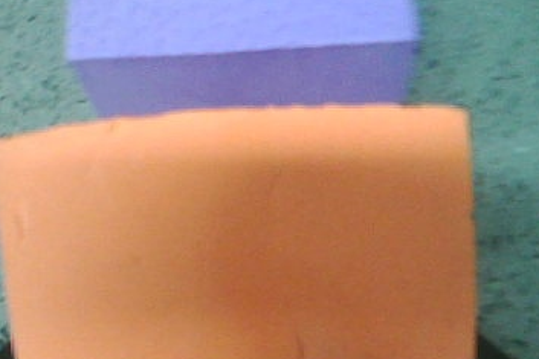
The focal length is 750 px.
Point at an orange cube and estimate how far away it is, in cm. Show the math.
Location: (240, 304)
Endpoints: (12, 348), (476, 340)
Size in pixels = √((476 − 12)² + (348 − 340)²) = 464 px
Real size ≈ 5.3 cm
Distance = focal length × real size / size in pixels = 750 × 5.3 / 464 = 8.6 cm
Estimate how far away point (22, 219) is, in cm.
8.5
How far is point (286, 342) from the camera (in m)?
0.084
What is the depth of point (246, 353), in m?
0.084
